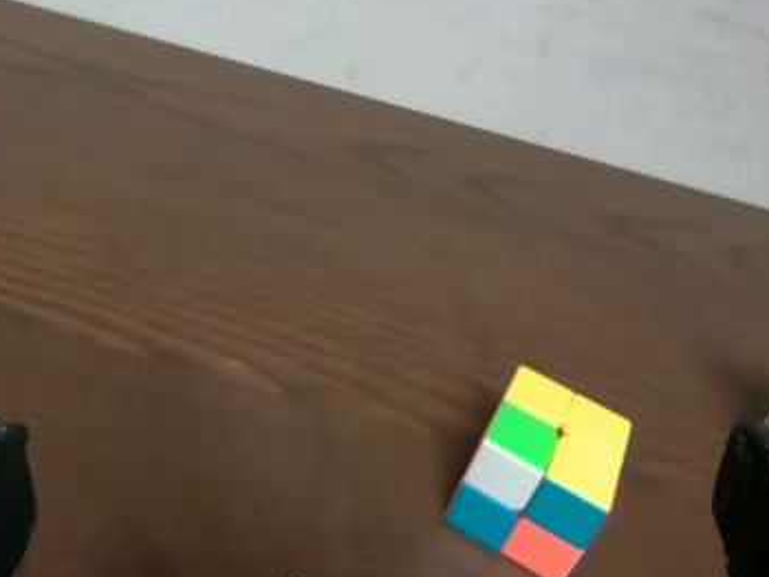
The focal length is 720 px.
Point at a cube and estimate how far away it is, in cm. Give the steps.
Location: (532, 501)
Edges: (506, 554), (585, 397)
Size in the image = √((585 − 506)² + (554 − 397)²) = 176 px
Physical size ≈ 6.8 cm
Depth = focal length × physical size ÷ size in the image = 720 × 6.8 ÷ 176 = 27.8 cm
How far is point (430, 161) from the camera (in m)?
0.552
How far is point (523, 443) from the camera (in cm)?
26.3
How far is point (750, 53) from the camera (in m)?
0.558
